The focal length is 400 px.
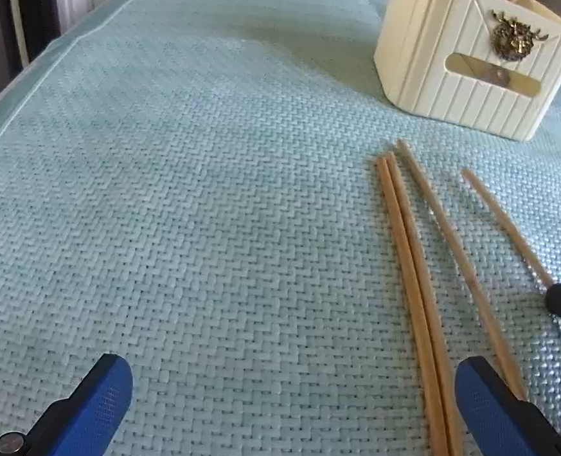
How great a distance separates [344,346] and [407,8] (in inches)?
10.88

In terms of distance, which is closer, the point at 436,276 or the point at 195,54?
the point at 436,276

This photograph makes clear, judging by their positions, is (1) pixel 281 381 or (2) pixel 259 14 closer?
(1) pixel 281 381

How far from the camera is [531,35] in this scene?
24.3 centimetres

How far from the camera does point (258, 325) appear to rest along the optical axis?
17.5 centimetres

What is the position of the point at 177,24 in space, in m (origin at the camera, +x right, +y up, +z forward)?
(-0.120, 0.236, 0.405)

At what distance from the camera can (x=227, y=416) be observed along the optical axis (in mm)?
144

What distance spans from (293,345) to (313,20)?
16.80 inches

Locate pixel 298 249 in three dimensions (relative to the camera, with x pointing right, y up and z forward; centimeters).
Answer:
(0.9, -1.1, 20.7)

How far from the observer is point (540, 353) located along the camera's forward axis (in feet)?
0.572

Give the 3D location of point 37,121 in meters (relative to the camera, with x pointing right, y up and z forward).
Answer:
(-0.189, 0.085, 0.261)

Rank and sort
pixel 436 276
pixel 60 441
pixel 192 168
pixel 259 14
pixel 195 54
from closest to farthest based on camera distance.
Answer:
pixel 60 441 → pixel 436 276 → pixel 192 168 → pixel 195 54 → pixel 259 14

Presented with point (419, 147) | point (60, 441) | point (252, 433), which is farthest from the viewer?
point (419, 147)

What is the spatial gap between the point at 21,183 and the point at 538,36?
0.395m

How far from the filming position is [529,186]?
27.8 cm

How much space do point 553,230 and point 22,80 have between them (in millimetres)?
480

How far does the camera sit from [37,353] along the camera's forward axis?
14.8cm

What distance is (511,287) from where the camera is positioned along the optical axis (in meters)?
0.203

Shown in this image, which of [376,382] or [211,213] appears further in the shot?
[211,213]

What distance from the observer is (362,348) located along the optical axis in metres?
0.172

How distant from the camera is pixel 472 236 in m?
0.228

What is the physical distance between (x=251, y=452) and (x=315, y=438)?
26 millimetres

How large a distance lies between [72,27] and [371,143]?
15.46 inches
